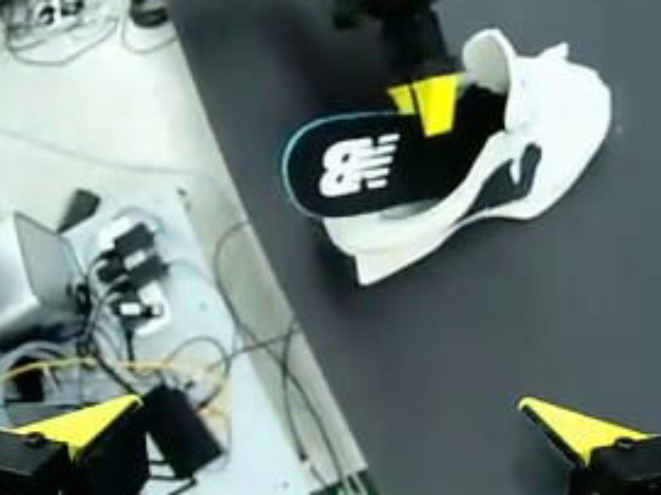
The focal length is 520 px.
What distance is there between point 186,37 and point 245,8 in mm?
70

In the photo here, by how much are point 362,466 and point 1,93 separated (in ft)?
5.246

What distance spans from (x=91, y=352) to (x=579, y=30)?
110.4cm

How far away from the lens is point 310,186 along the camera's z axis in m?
0.299

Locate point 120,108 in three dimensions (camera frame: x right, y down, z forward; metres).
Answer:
(-0.611, -0.400, 1.379)

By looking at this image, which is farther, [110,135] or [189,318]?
[110,135]

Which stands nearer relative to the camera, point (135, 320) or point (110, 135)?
point (135, 320)

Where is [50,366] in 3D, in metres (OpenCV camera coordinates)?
(-0.636, 0.277, 1.032)

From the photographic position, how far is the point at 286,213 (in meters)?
0.446

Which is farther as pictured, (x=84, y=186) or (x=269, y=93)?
(x=84, y=186)

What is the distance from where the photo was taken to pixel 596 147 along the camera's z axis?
40.3 cm

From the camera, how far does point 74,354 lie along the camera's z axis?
3.436ft

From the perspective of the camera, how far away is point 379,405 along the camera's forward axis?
0.398 meters

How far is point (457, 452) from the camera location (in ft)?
1.255

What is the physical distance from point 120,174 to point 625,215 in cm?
124.9

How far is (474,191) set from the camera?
348 millimetres

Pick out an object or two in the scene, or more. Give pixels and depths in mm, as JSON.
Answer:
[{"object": "shoe", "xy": [525, 152], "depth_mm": 366}]

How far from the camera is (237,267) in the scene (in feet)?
3.900
